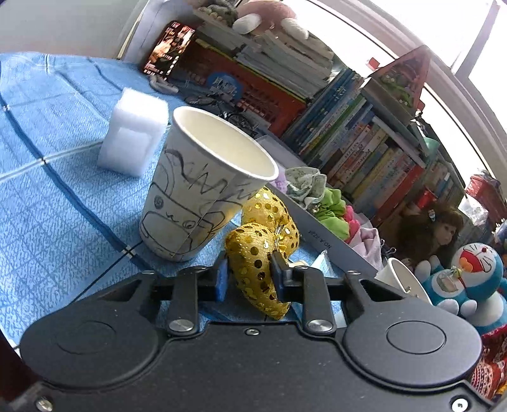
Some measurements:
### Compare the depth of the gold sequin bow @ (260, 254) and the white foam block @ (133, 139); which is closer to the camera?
The gold sequin bow, it seems.

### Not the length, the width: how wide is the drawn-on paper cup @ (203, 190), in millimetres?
Approximately 59mm.

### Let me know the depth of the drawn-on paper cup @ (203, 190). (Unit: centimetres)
About 12.6cm.

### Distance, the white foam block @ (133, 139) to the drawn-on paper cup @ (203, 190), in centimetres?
Close to 9.5cm.

